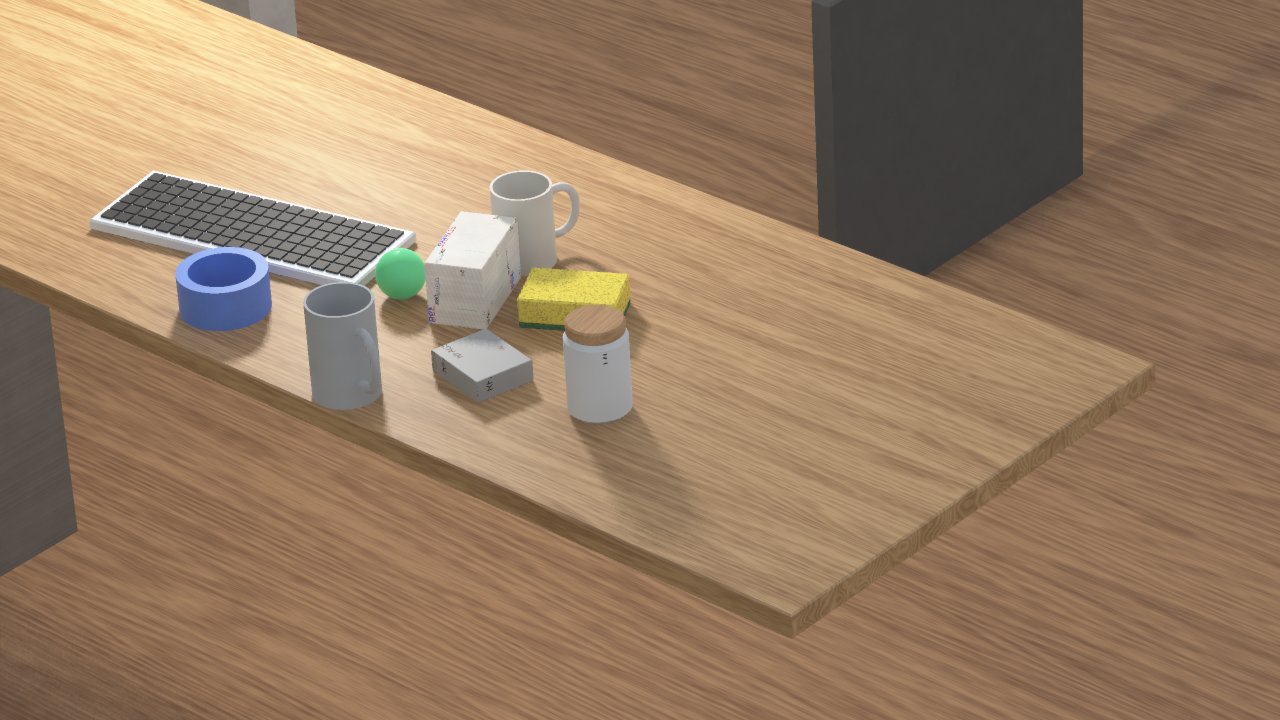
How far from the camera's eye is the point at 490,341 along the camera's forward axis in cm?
513.8

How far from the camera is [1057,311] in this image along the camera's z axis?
23.140 feet

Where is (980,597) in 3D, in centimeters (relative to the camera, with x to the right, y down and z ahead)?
(45.8, 31.9, 641.1)

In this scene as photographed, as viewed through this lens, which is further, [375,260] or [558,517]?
[375,260]

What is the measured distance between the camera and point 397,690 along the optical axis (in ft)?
20.629

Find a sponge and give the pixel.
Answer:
(568, 295)

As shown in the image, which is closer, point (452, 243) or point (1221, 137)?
point (452, 243)

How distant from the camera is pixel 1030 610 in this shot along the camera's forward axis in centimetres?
637.9

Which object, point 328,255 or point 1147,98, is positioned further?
point 1147,98

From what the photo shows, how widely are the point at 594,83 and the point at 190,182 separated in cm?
230.7

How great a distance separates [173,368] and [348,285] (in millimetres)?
1985

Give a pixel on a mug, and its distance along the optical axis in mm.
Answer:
[342, 345], 5041 mm

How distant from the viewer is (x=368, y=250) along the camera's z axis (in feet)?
17.529

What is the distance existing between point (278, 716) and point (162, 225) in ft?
3.419

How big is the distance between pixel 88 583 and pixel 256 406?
0.494 metres

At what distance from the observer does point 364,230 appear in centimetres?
538.4

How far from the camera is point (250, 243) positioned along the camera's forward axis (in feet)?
17.615

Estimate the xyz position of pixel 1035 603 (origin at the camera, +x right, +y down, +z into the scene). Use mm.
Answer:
(530, 327, 6393)

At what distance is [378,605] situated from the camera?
646.4 cm
